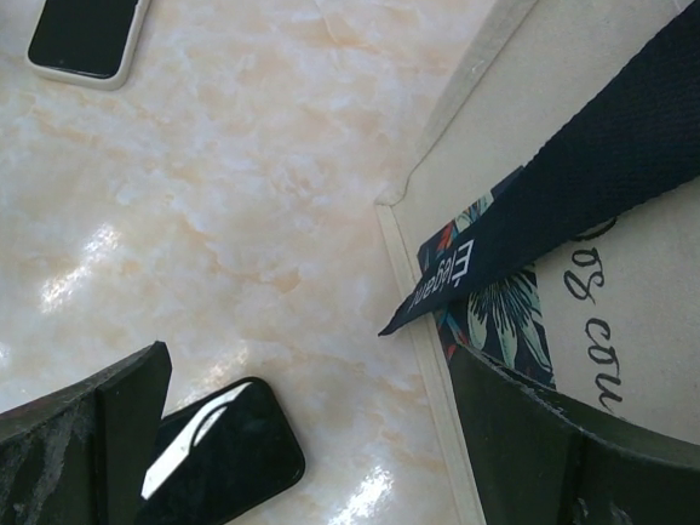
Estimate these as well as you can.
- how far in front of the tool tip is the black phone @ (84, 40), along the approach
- 29.7 cm
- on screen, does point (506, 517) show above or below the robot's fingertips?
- below
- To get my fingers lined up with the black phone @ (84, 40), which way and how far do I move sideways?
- left 17.6 cm
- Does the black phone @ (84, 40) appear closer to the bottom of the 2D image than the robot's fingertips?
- no
